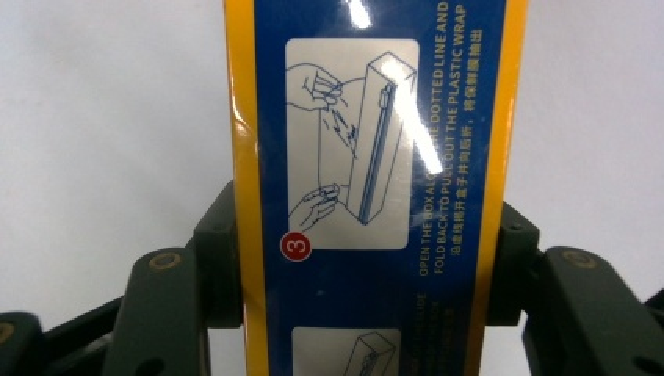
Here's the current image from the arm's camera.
1. Where along the depth axis is the spot at (154, 231), counting from the camera?
16.9 cm
2. Where along the depth axis is the box @ (376, 157), counting from the camera?
5.8 cm
3. Where along the depth axis is the spot at (342, 295), counting from the camera?
6.9 cm
4. Where along the depth axis is the spot at (611, 163), counting from the camera?
16.3 cm
5. Where along the depth axis is the spot at (619, 104), counting from the camera?
15.8 cm
6. Where along the depth axis is the spot at (426, 28), counting from the camera?
5.4 cm
